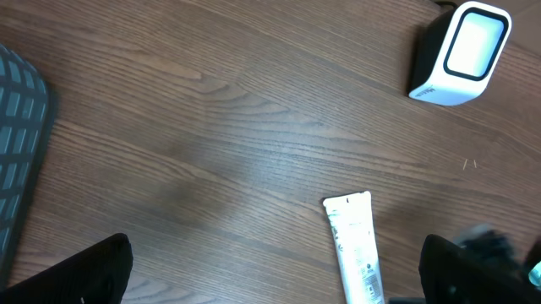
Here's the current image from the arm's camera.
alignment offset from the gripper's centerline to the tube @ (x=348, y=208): 115 mm right / 180 mm down.
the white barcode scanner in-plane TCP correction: 254 mm right / 46 mm up.
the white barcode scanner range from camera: 360 mm.
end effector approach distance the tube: 259 mm.
